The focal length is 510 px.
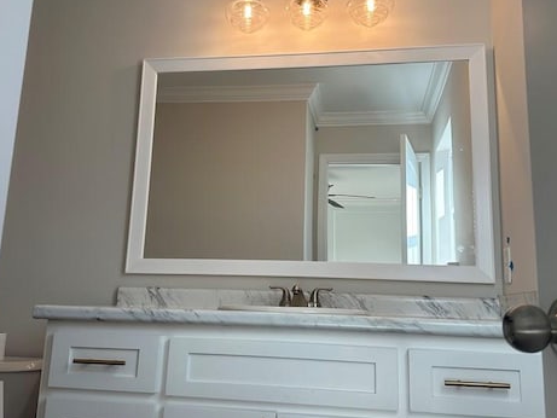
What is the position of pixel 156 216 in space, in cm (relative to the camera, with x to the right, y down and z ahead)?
(-51, 3, 216)

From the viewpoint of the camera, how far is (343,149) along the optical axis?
2105 millimetres

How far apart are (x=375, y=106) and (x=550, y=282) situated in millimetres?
1646

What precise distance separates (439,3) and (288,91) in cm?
71

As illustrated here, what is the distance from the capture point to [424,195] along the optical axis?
2.03m

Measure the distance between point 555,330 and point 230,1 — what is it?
2106 millimetres

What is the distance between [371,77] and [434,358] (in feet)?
4.00

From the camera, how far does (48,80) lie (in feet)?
7.67

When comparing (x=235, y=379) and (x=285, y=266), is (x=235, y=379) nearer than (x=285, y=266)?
Yes

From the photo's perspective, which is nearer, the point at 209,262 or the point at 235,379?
the point at 235,379

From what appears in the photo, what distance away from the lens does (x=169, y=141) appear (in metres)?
2.21

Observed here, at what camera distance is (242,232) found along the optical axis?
210cm

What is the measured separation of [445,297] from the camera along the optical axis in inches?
74.8

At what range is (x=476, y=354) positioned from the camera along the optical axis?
130cm

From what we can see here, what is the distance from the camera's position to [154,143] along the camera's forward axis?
7.25ft

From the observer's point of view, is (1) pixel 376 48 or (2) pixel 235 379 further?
(1) pixel 376 48

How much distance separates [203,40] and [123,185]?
0.73m

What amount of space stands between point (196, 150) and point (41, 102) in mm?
769

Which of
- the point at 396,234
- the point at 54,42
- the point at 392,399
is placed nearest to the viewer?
the point at 392,399

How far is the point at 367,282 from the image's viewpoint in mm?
1981

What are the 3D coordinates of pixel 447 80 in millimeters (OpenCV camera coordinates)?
(679, -517, 2056)

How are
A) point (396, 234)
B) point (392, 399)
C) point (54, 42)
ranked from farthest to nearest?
point (54, 42) → point (396, 234) → point (392, 399)

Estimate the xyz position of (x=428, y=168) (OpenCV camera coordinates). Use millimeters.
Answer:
(596, -161, 2042)
